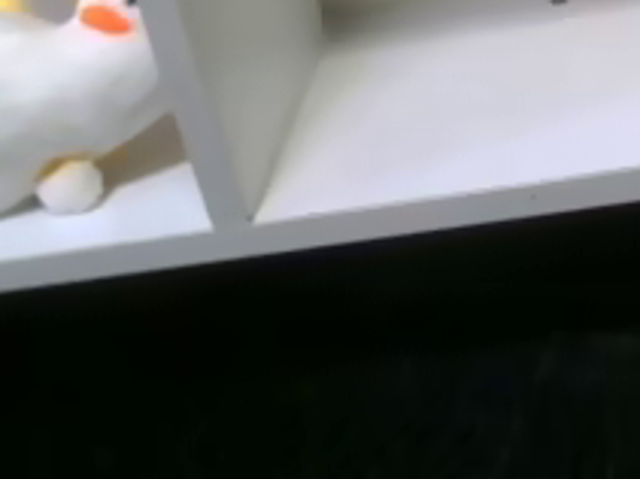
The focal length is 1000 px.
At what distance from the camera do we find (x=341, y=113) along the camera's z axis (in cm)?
38.3

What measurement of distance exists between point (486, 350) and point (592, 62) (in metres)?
0.119

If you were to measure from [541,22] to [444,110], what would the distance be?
8.5cm

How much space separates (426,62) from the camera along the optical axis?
410 millimetres

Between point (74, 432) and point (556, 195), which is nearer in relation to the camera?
point (556, 195)

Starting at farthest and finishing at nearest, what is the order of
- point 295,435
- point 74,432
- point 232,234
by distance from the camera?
point 74,432 > point 295,435 > point 232,234

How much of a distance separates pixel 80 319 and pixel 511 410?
22.2 cm

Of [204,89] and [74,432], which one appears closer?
[204,89]

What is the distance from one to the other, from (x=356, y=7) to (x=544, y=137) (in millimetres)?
187

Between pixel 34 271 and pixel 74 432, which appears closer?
pixel 34 271

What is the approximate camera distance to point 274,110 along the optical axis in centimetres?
36.7

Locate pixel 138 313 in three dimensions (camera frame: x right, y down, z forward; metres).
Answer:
(-0.081, 0.033, 0.474)

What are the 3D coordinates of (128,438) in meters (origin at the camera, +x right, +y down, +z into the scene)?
(-0.071, 0.075, 0.402)

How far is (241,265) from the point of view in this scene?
1.533ft

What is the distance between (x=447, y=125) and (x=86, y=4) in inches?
5.14

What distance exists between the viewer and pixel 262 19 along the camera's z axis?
0.372 metres

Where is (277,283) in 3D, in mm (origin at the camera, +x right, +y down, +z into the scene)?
(-18, 19, 466)

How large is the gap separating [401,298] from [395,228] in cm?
11.3

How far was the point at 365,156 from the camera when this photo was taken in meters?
0.347

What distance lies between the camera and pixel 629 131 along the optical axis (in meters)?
0.316

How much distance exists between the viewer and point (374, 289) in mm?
439

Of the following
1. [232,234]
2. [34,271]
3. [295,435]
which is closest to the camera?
[232,234]

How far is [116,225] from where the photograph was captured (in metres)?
0.350
